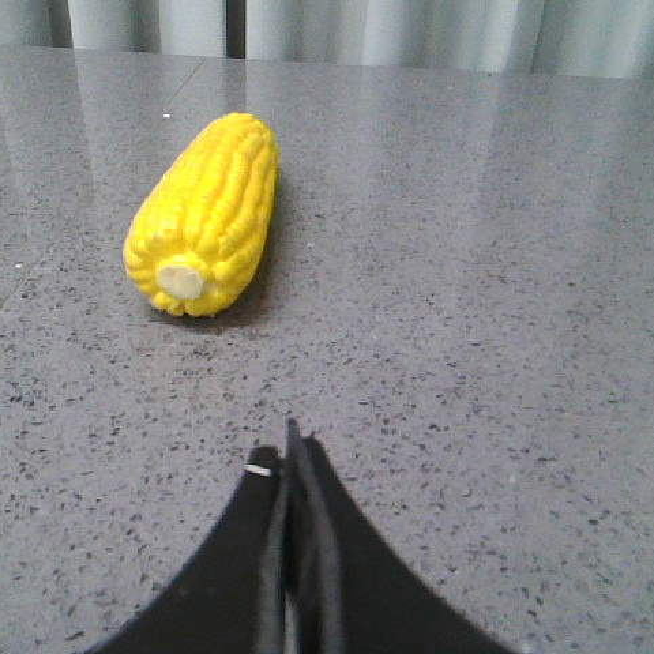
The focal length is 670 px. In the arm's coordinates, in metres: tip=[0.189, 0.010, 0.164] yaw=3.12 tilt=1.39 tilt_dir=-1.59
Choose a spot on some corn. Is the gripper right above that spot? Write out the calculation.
Corn: at (206, 210)
Where the gripper would land: below the image
Gap right in the image ~ -0.029 m
Gap up in the image ~ 0.146 m
Image right, in the arm's axes = (cos(yaw), sin(yaw)) = (cos(3.12), sin(3.12)) = (-1.000, 0.022)
Image up, in the arm's axes = (-sin(yaw), cos(yaw)) = (-0.022, -1.000)
Move = gap right * image right + gap up * image up = -0.029 * (-1.000, 0.022) + 0.146 * (-0.022, -1.000) = (0.026, -0.147) m
Goal = tip + move = (0.189, 0.010) + (0.026, -0.147) = (0.215, -0.137) m
Distance to move = sqrt(0.026**2 + (-0.147)**2) = 0.149 m
Lined up (within 0.02 m)? 0.149 >= 0.02, so no
